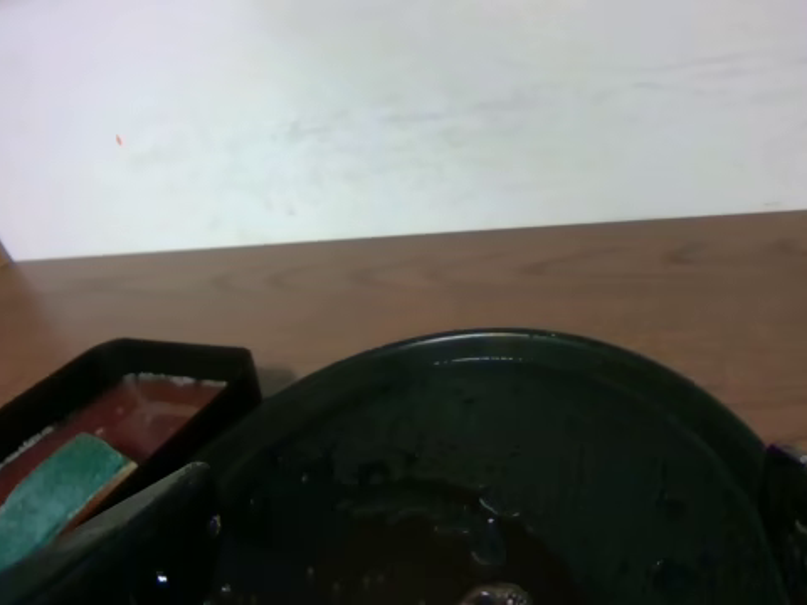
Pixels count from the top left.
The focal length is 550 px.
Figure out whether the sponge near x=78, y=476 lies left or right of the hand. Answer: left
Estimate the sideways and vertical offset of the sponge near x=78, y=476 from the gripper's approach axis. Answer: left 0.255 metres and down 0.175 metres
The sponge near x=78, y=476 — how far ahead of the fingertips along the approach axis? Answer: 0.194 metres
